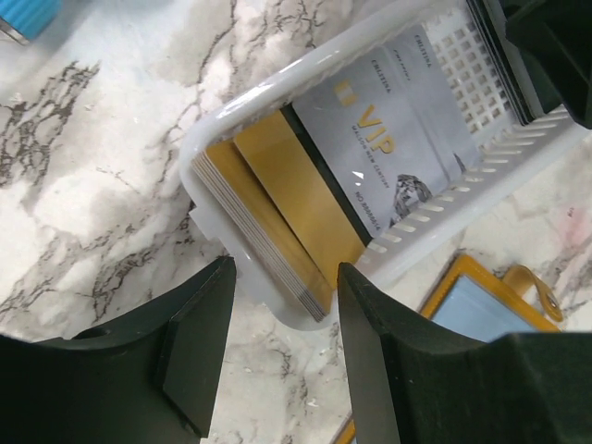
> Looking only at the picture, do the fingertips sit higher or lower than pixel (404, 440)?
higher
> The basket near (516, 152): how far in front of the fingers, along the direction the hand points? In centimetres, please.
8.0
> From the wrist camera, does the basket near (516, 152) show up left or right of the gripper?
right
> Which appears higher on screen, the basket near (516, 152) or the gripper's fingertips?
the basket near (516, 152)
